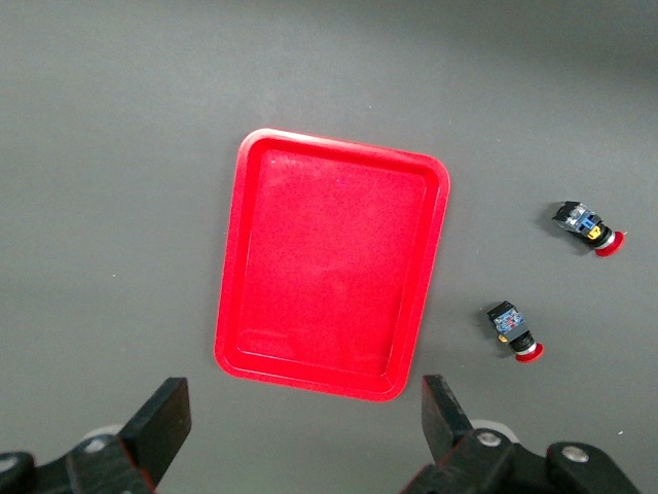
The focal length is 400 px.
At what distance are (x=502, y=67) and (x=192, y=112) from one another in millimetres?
394

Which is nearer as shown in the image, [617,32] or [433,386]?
[433,386]

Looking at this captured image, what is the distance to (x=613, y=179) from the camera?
0.51m

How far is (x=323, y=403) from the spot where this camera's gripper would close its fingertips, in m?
0.44

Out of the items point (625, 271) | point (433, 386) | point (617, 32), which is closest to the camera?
point (433, 386)

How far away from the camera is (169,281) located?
1.813 ft

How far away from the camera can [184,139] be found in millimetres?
518

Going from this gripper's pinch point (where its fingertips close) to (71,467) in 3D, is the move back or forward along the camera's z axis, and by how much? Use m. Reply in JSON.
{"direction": "back", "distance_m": 0.067}

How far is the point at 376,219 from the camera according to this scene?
52.6 cm

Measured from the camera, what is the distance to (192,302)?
556 mm

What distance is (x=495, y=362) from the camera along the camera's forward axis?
1.826 feet

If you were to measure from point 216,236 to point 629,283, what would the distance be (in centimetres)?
56.0

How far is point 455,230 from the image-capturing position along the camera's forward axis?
0.53 m

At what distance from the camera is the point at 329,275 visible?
54.2cm

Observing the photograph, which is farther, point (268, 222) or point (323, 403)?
point (323, 403)

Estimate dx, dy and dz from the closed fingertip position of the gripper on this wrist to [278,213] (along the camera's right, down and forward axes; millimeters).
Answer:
(-61, -112, 365)

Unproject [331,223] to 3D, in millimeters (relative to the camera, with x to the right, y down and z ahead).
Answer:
(-1, -37, 529)

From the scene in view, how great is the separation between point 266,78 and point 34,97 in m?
0.31

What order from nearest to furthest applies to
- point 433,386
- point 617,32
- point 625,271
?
1. point 433,386
2. point 617,32
3. point 625,271

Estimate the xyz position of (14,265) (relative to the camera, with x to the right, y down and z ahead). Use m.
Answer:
(-0.447, 0.019, 0.557)

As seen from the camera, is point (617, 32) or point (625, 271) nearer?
point (617, 32)

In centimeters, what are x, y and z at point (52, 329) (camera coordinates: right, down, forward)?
(-40.5, 11.3, 57.2)

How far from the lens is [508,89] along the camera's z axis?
493 millimetres

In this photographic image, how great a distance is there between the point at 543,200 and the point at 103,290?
61.2 centimetres

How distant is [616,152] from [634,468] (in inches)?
17.82

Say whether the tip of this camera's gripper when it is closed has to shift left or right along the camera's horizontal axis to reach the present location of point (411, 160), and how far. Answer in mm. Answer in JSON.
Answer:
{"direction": "right", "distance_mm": 109}

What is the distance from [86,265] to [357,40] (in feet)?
1.54
